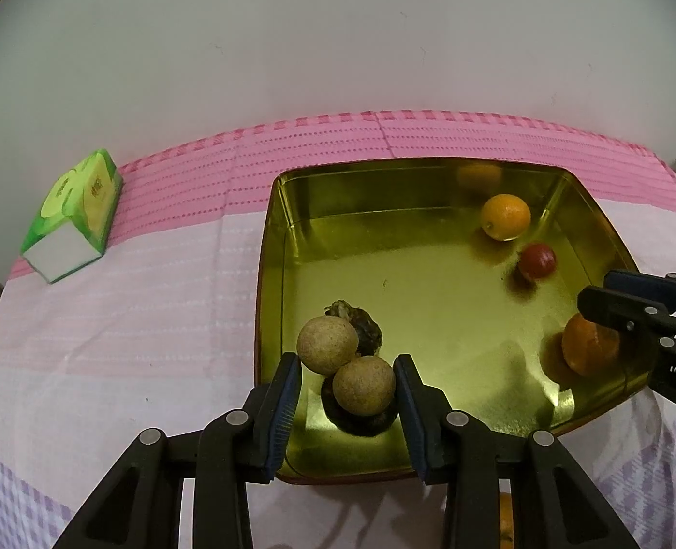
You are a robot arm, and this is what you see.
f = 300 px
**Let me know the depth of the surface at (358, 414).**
105 mm

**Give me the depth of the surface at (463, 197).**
213 mm

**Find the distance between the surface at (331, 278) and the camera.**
193 mm

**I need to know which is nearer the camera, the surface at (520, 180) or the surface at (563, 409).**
The surface at (563, 409)

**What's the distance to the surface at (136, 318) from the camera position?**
186 mm

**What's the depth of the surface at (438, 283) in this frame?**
185 mm

